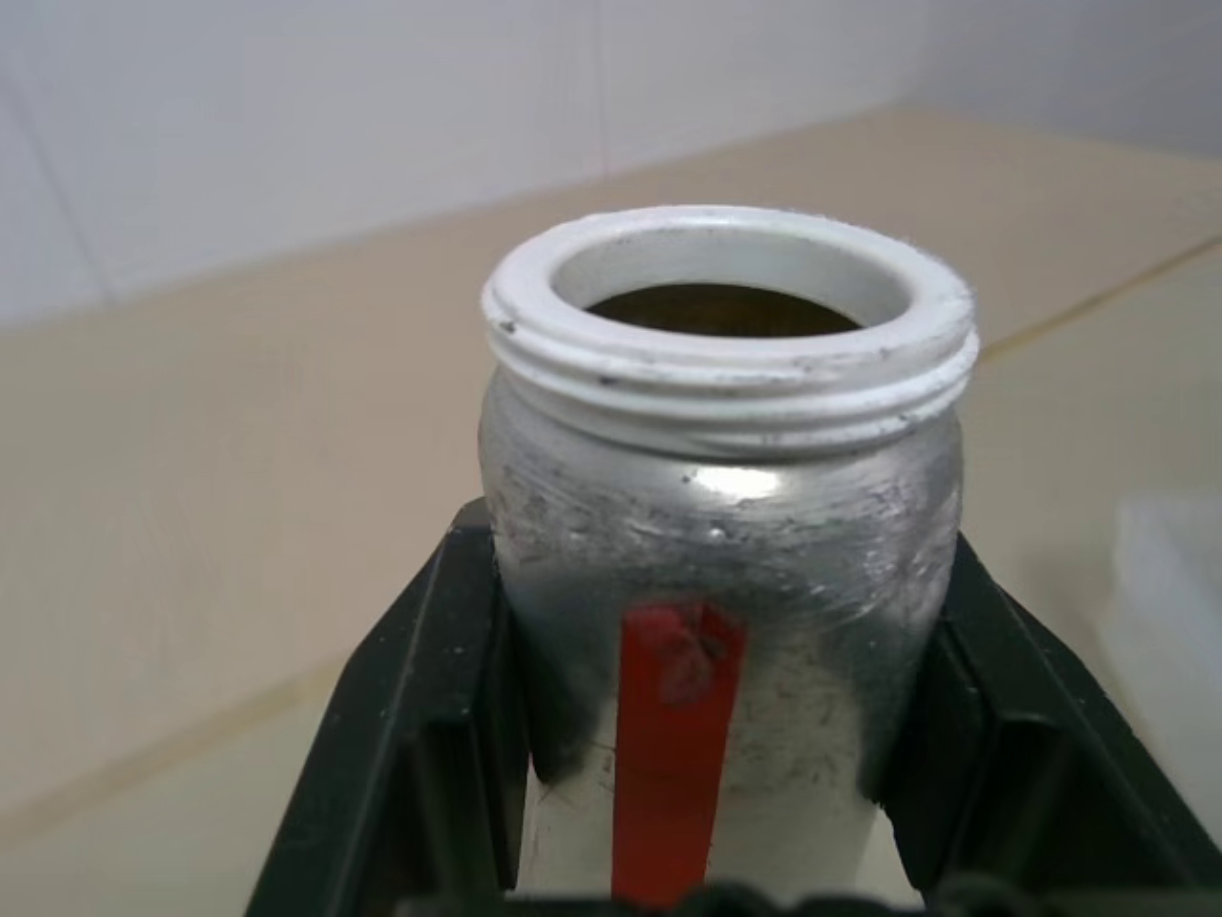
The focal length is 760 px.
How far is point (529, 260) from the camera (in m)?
0.064
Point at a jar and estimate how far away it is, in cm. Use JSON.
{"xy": [722, 505], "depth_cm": 5.4}
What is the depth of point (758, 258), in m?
0.072
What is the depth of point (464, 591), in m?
0.069
